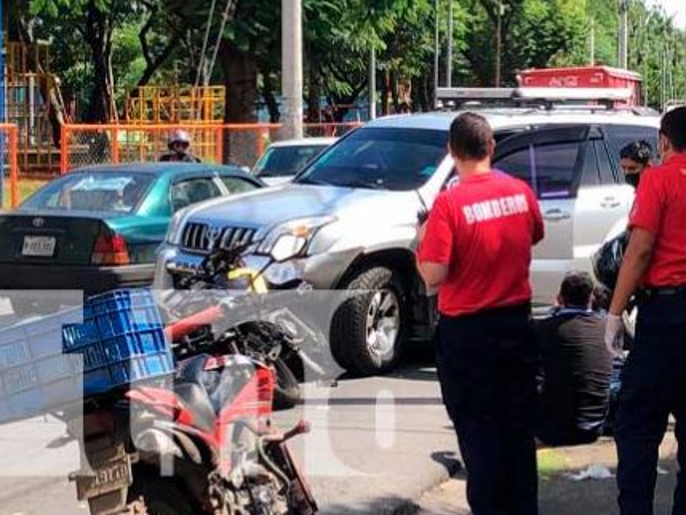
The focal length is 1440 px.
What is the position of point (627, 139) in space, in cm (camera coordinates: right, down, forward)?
(241, -99, 1214)

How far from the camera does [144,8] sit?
4124 centimetres

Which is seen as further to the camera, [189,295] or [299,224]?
[299,224]

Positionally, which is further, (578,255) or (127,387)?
(578,255)

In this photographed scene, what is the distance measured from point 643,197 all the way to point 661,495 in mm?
1886

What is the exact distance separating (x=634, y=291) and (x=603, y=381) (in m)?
1.74

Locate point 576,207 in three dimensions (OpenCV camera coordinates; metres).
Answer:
(1.88, -0.41, 11.58)

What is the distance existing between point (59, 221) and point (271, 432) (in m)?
7.69

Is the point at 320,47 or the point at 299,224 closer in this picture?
the point at 299,224

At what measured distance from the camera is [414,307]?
10903 mm

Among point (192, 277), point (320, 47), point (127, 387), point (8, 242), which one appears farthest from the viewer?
point (320, 47)

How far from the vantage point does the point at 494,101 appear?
14704mm

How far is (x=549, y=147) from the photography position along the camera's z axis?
1171cm

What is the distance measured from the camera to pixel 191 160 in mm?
16270

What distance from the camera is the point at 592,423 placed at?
7694mm

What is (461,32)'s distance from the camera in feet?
208

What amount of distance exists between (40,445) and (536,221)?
3.67 meters

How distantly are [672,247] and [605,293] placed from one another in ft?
9.31

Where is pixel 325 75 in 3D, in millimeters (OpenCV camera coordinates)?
(-586, -6038, 47848)

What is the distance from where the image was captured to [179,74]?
54830 millimetres

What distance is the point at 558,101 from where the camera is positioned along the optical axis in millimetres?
16841

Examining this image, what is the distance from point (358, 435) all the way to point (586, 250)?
3.58 m

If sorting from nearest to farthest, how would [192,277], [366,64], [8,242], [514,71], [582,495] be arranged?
1. [192,277]
2. [582,495]
3. [8,242]
4. [366,64]
5. [514,71]
